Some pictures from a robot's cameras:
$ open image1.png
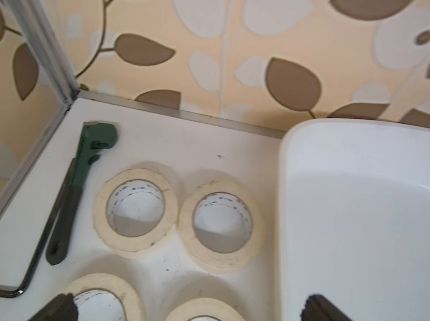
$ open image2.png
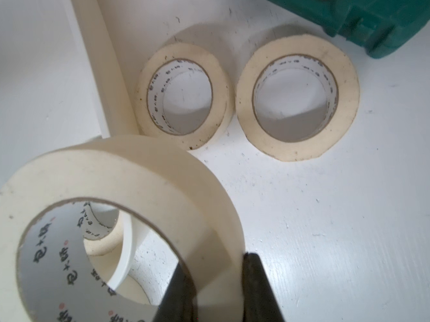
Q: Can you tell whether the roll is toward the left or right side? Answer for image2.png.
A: right
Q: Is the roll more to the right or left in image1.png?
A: left
